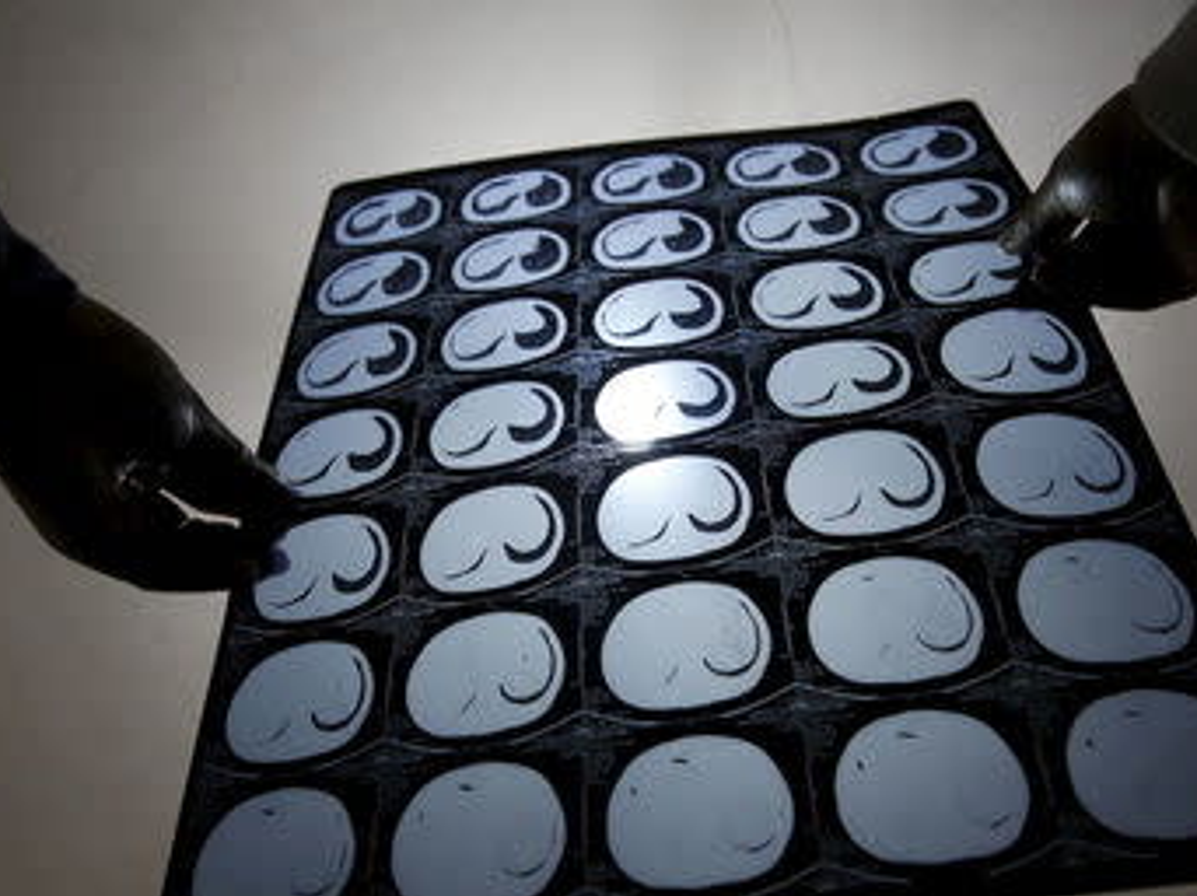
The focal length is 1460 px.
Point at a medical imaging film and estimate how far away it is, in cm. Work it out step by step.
Location: (708, 575)
Edge pixels: (236, 607), (1191, 533)
Apparent size = √((1191 - 236)² + (607 - 533)²) = 958 px
Real size ≈ 35.0 cm
Depth = focal length · real size / apparent size = 1460 · 35.0 / 958 = 53.3 cm
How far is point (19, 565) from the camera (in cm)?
59.6
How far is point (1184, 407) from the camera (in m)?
0.567
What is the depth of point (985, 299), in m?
0.612
